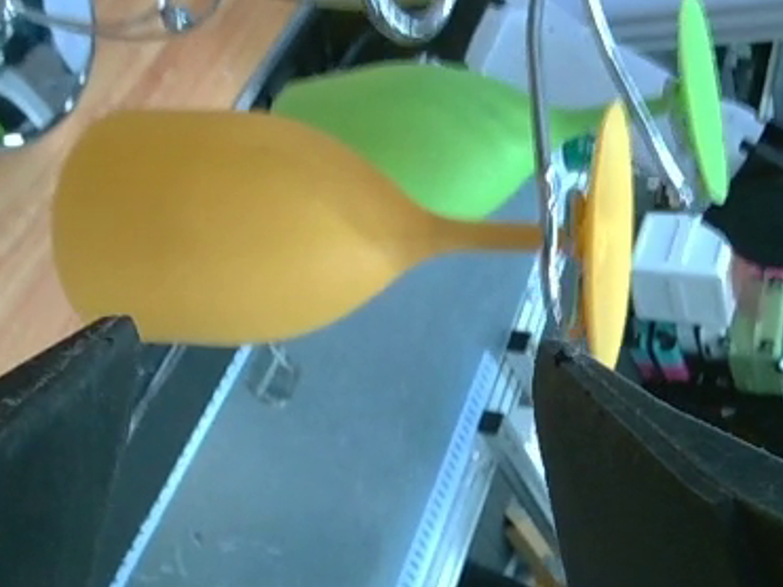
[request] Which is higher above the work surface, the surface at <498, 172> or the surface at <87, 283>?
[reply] the surface at <498, 172>
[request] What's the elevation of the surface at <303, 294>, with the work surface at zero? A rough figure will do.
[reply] approximately 26 cm
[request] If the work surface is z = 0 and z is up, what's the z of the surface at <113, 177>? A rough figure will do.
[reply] approximately 20 cm
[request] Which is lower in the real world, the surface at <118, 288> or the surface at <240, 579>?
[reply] the surface at <240, 579>
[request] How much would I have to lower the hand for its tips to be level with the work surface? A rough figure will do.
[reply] approximately 32 cm
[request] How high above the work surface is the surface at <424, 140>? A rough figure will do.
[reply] approximately 25 cm
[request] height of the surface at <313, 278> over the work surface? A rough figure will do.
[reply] approximately 26 cm
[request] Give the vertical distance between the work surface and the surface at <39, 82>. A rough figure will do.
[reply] approximately 2 cm
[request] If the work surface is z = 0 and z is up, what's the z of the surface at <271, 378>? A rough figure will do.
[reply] approximately 0 cm
